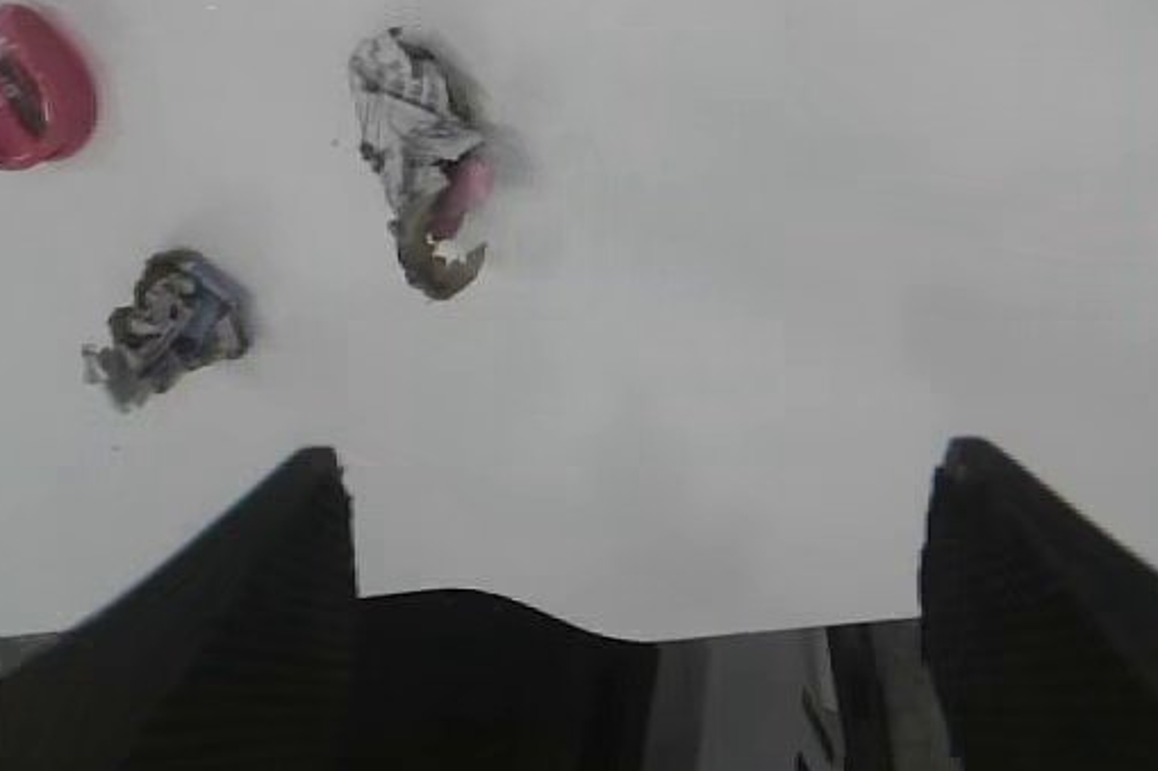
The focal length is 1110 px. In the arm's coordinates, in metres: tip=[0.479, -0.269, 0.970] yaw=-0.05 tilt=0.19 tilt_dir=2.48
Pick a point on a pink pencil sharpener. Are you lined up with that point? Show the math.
Pink pencil sharpener: pixel (5, 85)
Where the gripper would land: (730, 127)
Offset right in the picture ~ -0.190 m
Offset up in the picture ~ 0.010 m
Picture right, in the arm's axes = (cos(yaw), sin(yaw)) = (cos(-0.05), sin(-0.05)) = (0.999, -0.050)
Picture up, in the arm's axes = (-sin(yaw), cos(yaw)) = (0.050, 0.999)
Move = offset right * picture right + offset up * picture up = -0.190 * (0.999, -0.050) + 0.010 * (0.050, 0.999) = (-0.189, 0.019) m
New position = tip + move = (0.479, -0.269) + (-0.189, 0.019) = (0.290, -0.250) m
Distance to move = sqrt((-0.189)**2 + 0.019**2) = 0.190 m
Lined up (within 0.02 m)? 0.190 >= 0.02, so no
